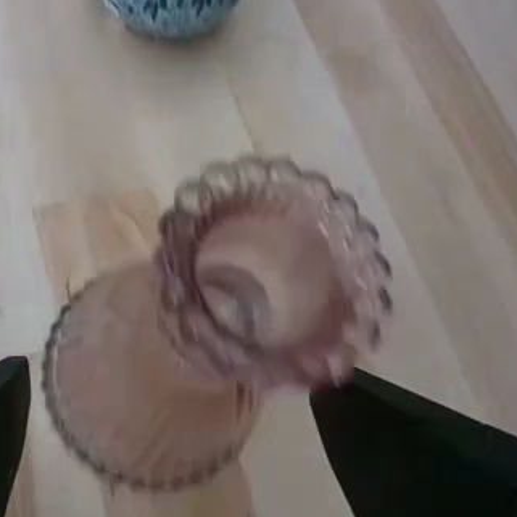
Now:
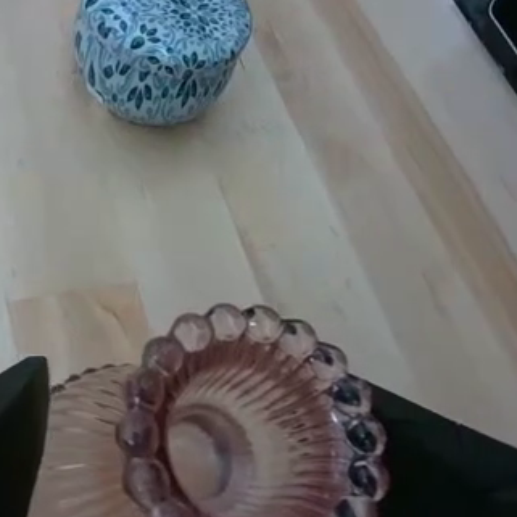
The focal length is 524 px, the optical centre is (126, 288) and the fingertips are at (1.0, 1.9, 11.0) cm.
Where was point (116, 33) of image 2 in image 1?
out of view
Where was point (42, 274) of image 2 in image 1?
[64, 181]
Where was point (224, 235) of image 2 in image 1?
[238, 144]
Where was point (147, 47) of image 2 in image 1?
out of view
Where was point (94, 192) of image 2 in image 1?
[110, 106]
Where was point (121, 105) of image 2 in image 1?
[137, 17]
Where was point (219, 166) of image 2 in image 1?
[234, 78]
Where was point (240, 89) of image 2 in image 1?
out of view
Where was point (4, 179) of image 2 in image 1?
[25, 93]
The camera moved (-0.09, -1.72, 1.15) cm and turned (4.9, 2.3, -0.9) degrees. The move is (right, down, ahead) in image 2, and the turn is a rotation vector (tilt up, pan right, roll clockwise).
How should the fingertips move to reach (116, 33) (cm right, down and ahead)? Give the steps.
Match in image 1: out of view, so can't triangulate
Depth by eye ≈ 16.8 cm
Right of the camera = (x - centre x) · depth / focal length = (116 - 126) · 16.8 / 524 = -0.3 cm
Down from the camera = (y - centre y) · depth / focal length = (33 - 288) · 16.8 / 524 = -8.2 cm
From the fingertips = (right, down, depth) - fingertips = (-0.3, -8.2, 16.8) - (1.0, 1.9, 11.0) = (-1.3, -10.1, 5.8) cm
If I closed now, would that point be between the fingertips? no
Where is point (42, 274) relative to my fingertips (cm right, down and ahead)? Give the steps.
Match in image 1: (64, 181)
Lens distortion: small
Corrected for the turn = (64, 181) rotated by (-4.9, -2.3, 0.9) degrees = (45, 225)
Shift in y = 225 - 274 = -49 px
Pixels from centre = 225 - 288 = -63 px
Depth = (focal length · move down - pixels from centre · move ahead) / shift = (524 · (-1.72) - (-63) · 1.15) / (-49) = (-901.28 - (-72.45)) / (-49) = -828.83 / (-49) = 16.9 cm
Right of the camera = (x - centre x) · depth / focal length = (42 - 126) · 16.9 / 524 = -2.7 cm
Down from the camera = (y - centre y) · depth / focal length = (274 - 288) · 16.9 / 524 = -0.5 cm
From the fingertips = (right, down, depth) - fingertips = (-2.7, -0.5, 16.9) - (1.0, 1.9, 11.0) = (-3.7, -2.4, 5.9) cm
If I closed now, would that point be between the fingertips? no
